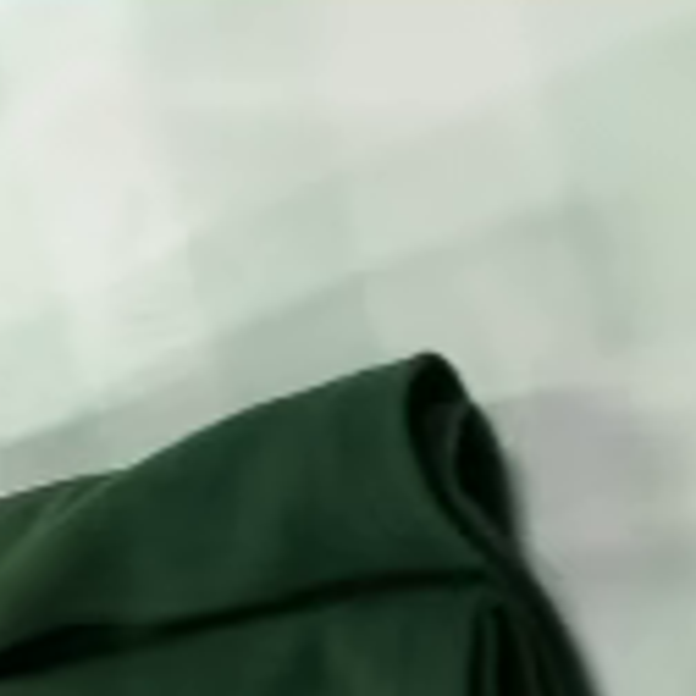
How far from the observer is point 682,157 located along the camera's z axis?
0.176m

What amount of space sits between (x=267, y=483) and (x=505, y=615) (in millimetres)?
46

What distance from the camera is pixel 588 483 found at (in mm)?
191

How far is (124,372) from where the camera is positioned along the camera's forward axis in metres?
0.259

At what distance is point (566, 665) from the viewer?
7.76 inches

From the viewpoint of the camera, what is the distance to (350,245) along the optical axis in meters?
0.214

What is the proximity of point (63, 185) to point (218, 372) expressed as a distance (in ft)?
0.174

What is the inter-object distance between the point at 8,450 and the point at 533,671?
0.145 m

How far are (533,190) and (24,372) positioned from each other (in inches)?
5.35

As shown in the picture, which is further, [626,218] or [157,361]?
[157,361]

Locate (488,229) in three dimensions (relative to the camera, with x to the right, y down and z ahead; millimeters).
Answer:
(21, -18, 197)

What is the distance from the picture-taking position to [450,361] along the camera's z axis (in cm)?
20.6

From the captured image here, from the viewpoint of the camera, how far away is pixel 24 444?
0.283 meters

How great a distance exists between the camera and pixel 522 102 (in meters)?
0.190

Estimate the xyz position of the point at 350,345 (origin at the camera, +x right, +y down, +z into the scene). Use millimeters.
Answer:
(0, 0, 220)

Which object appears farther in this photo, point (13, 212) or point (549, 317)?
point (13, 212)

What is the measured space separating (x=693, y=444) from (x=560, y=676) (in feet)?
0.142

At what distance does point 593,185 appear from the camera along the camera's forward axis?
18.4cm

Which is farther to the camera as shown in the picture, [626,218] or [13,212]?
[13,212]

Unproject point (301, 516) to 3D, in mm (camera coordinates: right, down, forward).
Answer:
(-8, 28, 207)

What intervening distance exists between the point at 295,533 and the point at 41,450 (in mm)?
92
